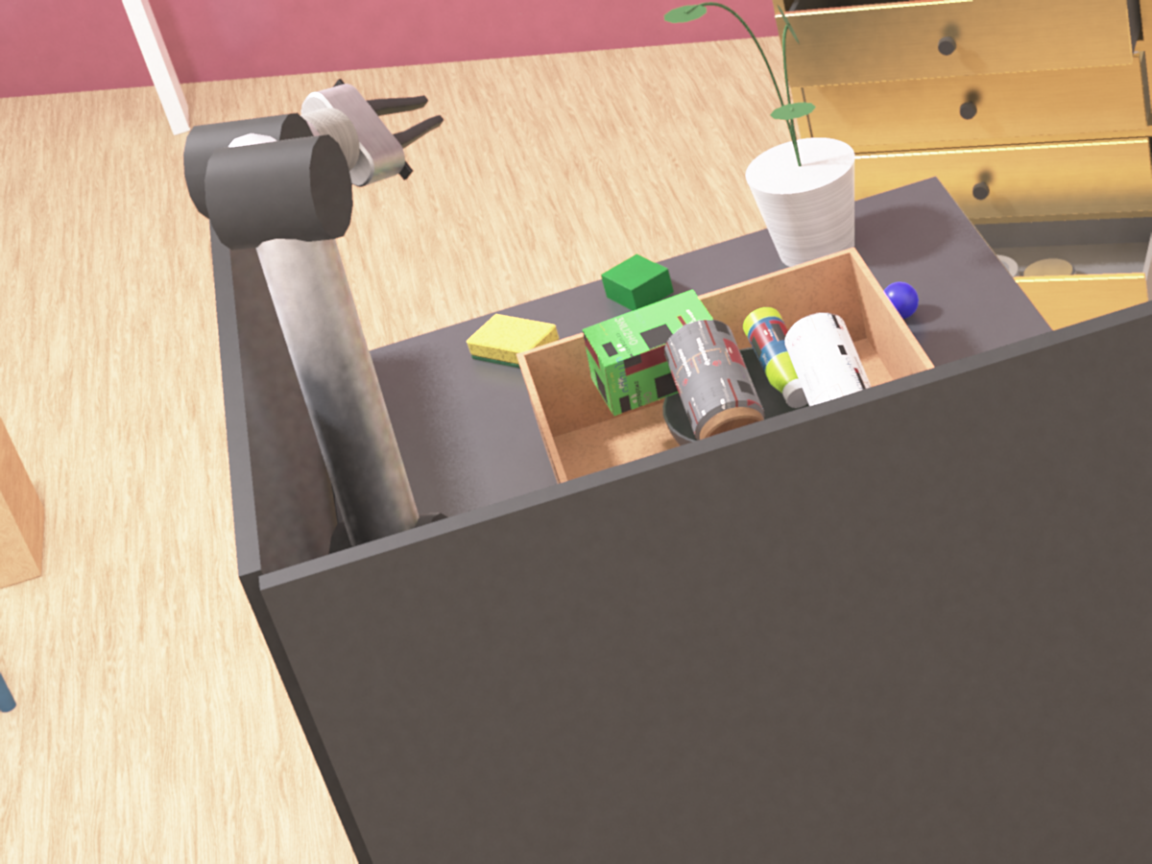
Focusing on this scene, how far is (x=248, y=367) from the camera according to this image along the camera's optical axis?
2169 mm

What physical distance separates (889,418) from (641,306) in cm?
90.8

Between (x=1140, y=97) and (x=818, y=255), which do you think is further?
(x=1140, y=97)

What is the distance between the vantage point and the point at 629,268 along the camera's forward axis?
8.924 ft

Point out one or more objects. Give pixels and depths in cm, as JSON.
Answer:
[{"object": "can", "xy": [825, 358], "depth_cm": 226.1}, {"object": "block", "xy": [636, 282], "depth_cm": 268.6}]

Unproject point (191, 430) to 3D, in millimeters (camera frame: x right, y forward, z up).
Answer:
(-727, 4124, 3)

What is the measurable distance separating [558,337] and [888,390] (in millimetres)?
912

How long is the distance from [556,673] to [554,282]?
241.1 cm

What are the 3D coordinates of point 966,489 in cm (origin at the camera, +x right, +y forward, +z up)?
(33.4, 186.8, -4.9)

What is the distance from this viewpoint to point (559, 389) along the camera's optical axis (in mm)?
2477

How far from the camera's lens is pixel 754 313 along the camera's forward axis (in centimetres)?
240.0

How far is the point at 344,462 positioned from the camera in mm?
2122

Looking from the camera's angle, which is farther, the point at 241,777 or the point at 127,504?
the point at 127,504

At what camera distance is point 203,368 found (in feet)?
14.142

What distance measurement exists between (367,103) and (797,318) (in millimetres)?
549

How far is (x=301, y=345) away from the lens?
6.768ft

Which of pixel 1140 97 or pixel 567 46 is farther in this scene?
pixel 567 46

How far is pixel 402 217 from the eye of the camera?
182.55 inches
